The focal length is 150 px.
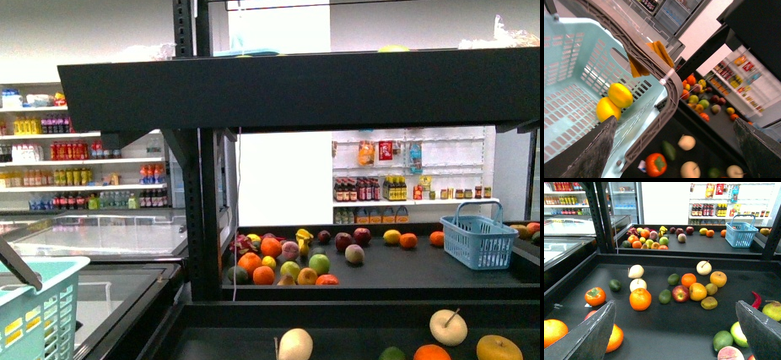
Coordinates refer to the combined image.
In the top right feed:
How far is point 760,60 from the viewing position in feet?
1.087

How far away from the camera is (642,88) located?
0.414 m

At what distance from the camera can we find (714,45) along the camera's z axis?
0.711m

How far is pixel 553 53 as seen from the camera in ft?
1.066

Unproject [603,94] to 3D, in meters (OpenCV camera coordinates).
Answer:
(-0.181, 0.011, 0.452)

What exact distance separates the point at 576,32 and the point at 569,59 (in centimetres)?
8.0

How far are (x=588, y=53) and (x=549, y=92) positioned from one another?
0.468 feet

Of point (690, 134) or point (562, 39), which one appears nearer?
point (562, 39)

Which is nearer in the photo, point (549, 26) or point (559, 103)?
point (549, 26)

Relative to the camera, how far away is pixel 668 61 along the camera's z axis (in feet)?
0.650

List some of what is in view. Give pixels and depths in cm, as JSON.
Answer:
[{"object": "pale green basket", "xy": [570, 55], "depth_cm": 37.4}]

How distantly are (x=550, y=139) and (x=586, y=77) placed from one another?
0.636 feet

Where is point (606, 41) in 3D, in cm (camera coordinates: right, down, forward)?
(-14.8, -13.0, 38.9)

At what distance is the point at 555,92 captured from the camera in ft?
1.277

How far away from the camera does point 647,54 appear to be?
0.590 feet

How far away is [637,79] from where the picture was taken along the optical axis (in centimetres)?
40.7

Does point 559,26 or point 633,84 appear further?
point 633,84

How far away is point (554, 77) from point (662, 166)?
47.2 centimetres
